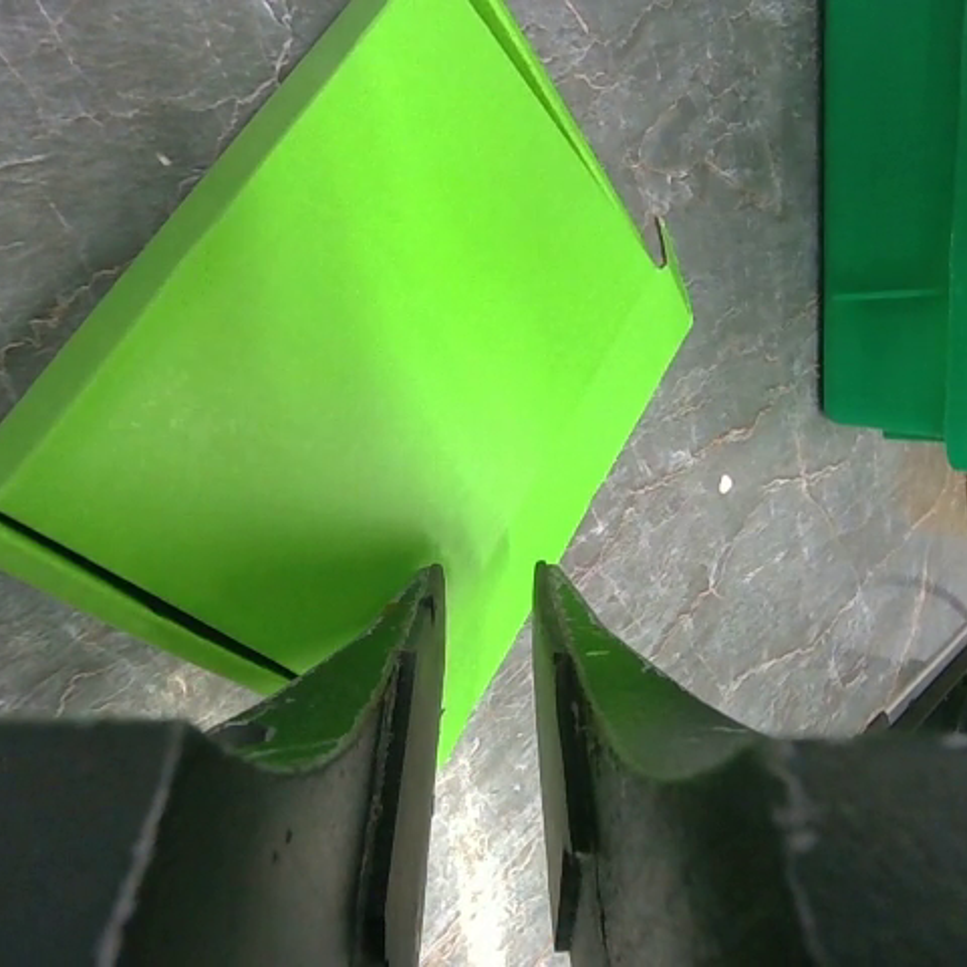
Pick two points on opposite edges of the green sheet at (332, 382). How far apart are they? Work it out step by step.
True size ≈ 12.7 cm
Opposite edges: (177, 653), (525, 47)
Size in pixels = sqrt((525 - 177)^2 + (653 - 47)^2) = 699 px
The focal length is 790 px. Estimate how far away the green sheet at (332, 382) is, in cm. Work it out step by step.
Distance from the camera = focal length * true size / size in pixels = 790 * 12.7 / 699 = 14.4 cm
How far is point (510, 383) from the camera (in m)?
0.16
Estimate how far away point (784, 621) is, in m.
0.31
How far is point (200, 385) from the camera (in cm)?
12.0
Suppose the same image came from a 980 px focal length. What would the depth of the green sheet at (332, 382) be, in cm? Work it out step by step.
Distance from the camera = focal length * true size / size in pixels = 980 * 12.7 / 699 = 17.8 cm
